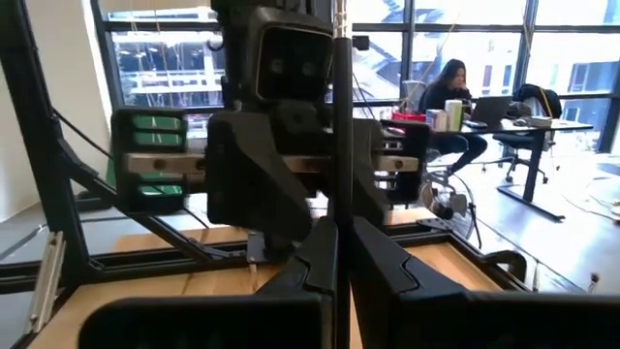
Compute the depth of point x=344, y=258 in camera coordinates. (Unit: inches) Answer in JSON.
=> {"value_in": 3.8}
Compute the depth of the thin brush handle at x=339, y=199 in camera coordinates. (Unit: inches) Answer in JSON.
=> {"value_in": 4.0}
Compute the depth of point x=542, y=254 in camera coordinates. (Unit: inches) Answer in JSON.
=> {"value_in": 85.4}
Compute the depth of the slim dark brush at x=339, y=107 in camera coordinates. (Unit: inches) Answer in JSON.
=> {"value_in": 4.0}
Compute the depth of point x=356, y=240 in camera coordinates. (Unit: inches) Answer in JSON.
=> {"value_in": 3.4}
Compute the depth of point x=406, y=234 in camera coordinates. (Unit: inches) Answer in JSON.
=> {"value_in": 27.8}
